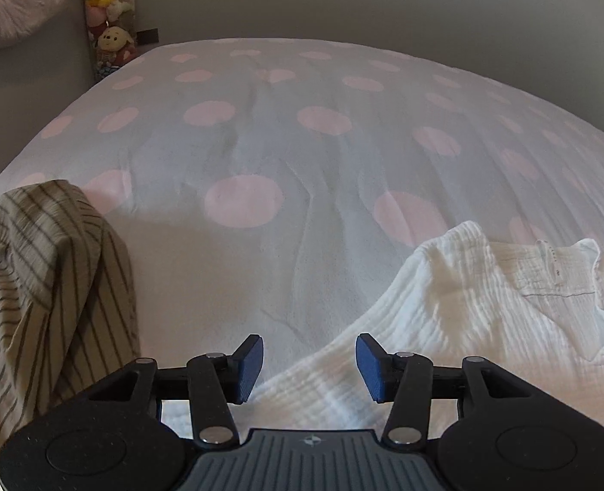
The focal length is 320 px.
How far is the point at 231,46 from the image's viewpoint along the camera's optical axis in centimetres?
63.9

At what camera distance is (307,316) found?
0.638 ft

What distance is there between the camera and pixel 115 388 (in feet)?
0.24

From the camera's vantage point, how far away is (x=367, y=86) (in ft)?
1.59

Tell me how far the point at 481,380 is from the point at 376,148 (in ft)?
1.00

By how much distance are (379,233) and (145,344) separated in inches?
7.48

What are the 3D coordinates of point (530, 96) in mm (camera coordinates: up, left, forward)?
(535, -780, 791)

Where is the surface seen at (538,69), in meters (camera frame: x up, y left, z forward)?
(1.030, -1.316, 1.209)

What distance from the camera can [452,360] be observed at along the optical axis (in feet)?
0.56

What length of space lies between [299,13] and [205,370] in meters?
1.66

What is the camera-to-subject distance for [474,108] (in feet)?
1.69

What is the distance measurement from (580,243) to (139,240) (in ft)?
1.52

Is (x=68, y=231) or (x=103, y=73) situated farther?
(x=103, y=73)

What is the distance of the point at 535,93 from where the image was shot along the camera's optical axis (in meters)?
1.31

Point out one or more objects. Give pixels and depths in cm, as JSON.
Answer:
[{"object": "pink-dotted bedsheet", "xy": [292, 150], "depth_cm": 32.0}, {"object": "striped olive garment", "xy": [47, 288], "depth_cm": 14.1}]

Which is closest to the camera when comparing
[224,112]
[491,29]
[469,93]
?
[224,112]

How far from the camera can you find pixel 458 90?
0.58 metres

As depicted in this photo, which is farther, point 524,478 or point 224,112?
point 224,112
